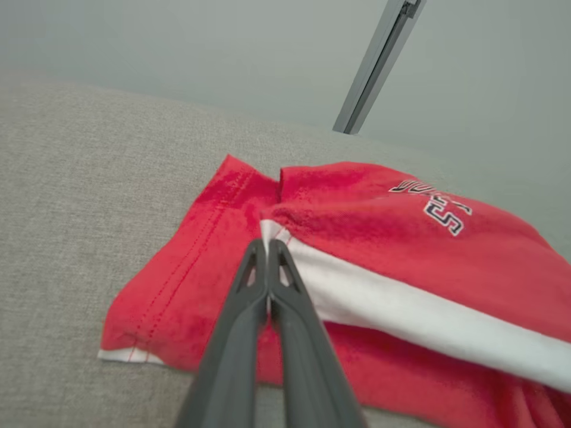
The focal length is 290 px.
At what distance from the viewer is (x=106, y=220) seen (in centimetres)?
14.9

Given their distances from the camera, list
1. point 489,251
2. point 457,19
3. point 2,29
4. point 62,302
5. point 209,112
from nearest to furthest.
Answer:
1. point 62,302
2. point 489,251
3. point 209,112
4. point 2,29
5. point 457,19

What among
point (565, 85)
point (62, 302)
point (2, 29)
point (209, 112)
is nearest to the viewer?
point (62, 302)

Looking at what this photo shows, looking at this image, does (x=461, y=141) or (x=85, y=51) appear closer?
(x=85, y=51)

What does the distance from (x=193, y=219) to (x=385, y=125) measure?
0.610 m

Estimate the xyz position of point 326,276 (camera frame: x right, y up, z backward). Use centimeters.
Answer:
(1.8, -2.8, -13.0)

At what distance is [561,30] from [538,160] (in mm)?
324

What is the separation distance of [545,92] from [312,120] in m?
0.517

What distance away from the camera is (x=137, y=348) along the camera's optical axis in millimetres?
104

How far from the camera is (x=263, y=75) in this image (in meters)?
0.545

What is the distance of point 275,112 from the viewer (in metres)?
0.595

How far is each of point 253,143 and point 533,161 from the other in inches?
33.42

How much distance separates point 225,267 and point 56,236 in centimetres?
8.4

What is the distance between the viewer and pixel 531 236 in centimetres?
16.4

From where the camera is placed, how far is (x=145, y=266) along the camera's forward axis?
137mm

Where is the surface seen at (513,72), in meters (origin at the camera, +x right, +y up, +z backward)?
(0.465, 0.291, -0.604)

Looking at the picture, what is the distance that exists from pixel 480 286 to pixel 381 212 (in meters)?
0.056

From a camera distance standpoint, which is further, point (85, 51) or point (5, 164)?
point (85, 51)

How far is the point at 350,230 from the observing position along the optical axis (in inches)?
5.81

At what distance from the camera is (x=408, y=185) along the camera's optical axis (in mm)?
177

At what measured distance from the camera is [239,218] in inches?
6.62

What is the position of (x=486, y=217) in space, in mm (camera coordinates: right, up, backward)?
(110, -2, -161)

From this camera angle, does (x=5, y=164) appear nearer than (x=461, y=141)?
Yes
